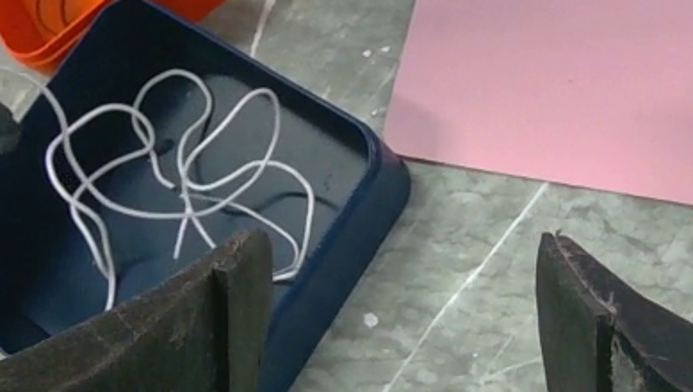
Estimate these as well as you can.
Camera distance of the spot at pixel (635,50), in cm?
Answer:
37.5 cm
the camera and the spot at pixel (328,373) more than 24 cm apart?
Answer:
yes
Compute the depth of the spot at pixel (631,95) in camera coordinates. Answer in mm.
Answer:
371 mm
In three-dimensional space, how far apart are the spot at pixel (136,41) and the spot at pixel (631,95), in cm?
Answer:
27.3 cm
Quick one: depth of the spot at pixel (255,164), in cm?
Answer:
42.4 cm
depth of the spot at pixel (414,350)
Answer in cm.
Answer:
38.0 cm
